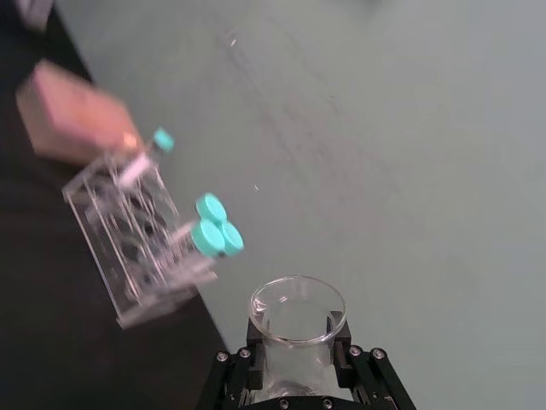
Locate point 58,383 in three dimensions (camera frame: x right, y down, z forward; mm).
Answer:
(-164, 136, 255)

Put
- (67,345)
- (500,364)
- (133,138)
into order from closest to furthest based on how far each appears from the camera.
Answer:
(67,345) → (133,138) → (500,364)

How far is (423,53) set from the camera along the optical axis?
62.3cm

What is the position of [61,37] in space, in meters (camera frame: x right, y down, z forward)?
(-0.346, -0.276, 0.546)

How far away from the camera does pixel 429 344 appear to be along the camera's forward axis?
59.1cm

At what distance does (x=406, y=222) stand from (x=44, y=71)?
23.08 inches

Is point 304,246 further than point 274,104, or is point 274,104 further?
point 274,104

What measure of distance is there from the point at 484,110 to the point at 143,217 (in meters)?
0.581

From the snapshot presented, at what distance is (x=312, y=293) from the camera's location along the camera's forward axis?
15.5 centimetres

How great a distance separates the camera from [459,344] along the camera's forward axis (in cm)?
57.4

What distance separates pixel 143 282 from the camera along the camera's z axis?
1.059 feet

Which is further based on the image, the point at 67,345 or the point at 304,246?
the point at 304,246

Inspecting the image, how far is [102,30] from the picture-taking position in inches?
37.77

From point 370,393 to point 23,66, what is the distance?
528 millimetres

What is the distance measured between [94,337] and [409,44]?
2.246 ft

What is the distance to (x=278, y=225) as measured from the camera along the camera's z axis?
2.327 feet

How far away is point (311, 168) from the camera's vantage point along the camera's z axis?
0.691 metres

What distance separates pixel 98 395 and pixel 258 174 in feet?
1.722

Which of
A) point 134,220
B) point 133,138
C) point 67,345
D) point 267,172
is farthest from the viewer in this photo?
point 267,172

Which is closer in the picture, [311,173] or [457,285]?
[457,285]

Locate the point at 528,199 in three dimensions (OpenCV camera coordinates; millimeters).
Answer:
(422, -10, 549)

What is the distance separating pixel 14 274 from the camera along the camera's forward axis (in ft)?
0.893

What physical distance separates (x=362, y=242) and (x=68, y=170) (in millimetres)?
496
